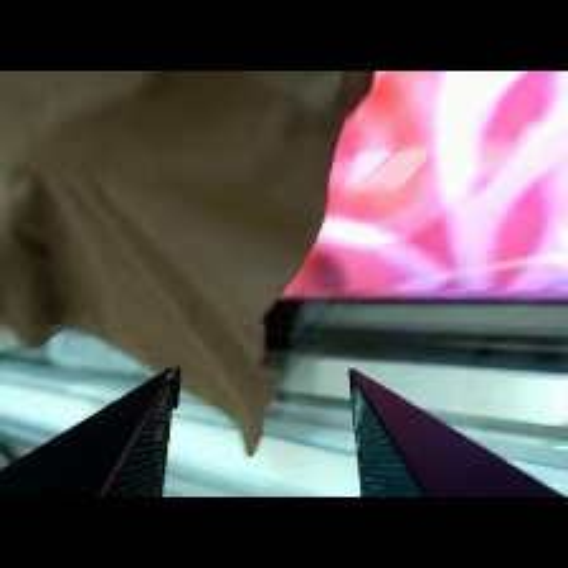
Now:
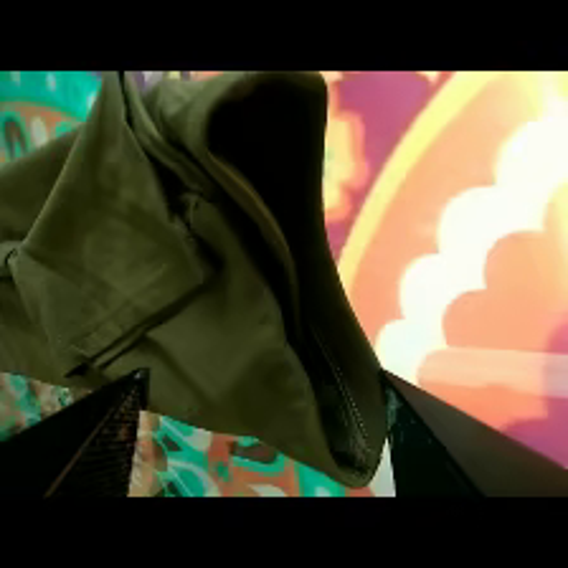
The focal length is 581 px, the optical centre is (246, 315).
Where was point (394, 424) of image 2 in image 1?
on the gripper
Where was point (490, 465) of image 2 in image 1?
on the gripper
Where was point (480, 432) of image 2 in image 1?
on the gripper
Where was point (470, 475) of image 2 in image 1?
on the gripper
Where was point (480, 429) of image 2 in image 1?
on the gripper
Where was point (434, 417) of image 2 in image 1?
on the gripper
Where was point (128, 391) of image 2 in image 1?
on the gripper
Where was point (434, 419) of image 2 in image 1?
on the gripper
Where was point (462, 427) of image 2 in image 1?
on the gripper
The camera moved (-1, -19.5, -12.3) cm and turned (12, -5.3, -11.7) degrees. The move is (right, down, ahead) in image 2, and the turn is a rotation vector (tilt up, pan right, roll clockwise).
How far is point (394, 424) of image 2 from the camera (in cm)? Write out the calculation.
Match in image 1: it moves with the camera, so can't triangulate
Depth by eye ≈ 15.3 cm
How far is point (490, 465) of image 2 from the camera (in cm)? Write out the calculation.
Match in image 1: it moves with the camera, so can't triangulate
Depth by eye ≈ 11.0 cm
